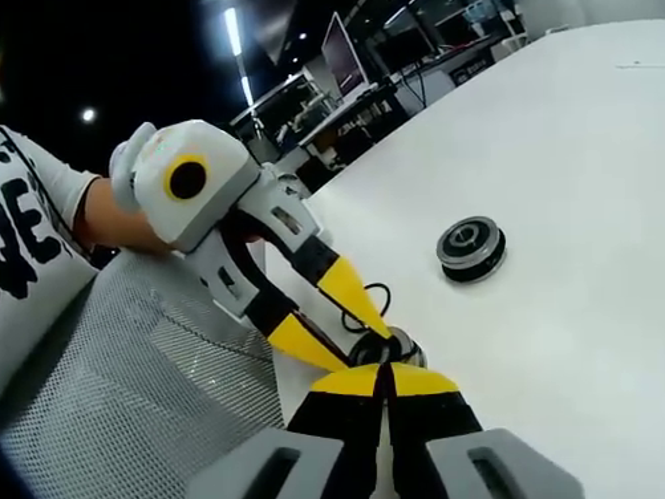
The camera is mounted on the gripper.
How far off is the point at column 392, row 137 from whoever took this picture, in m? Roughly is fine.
0.57
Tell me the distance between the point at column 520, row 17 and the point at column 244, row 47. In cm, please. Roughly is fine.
321
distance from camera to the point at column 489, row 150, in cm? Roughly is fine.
25
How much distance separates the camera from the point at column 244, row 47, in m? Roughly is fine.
2.86
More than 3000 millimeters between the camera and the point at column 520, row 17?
no
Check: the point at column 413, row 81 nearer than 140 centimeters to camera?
no
